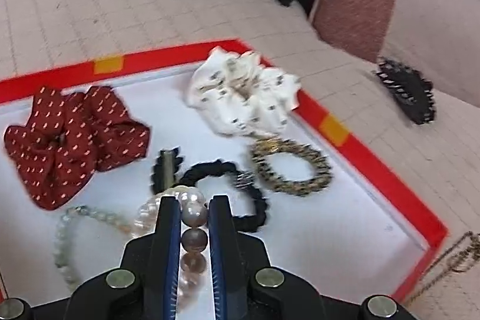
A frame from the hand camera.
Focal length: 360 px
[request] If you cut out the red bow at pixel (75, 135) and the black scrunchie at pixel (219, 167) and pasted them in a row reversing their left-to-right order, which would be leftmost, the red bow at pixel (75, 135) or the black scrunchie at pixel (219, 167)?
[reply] the black scrunchie
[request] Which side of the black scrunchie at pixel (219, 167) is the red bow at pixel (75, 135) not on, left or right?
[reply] right
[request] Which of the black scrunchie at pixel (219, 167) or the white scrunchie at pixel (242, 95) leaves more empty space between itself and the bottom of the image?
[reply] the white scrunchie
